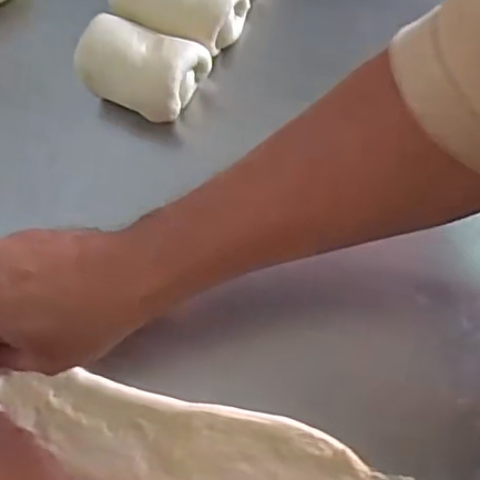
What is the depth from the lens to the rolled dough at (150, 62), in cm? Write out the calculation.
Edge pixels: (80, 38), (195, 92)
Physical span across the line of sight: about 8.5 cm
Span in the image = sqrt((195 - 80)^2 + (92 - 38)^2) = 127 px
Focal length: about 650 px
Depth = focal length * physical span / span in the image = 650 * 8.5 / 127 = 43.5 cm
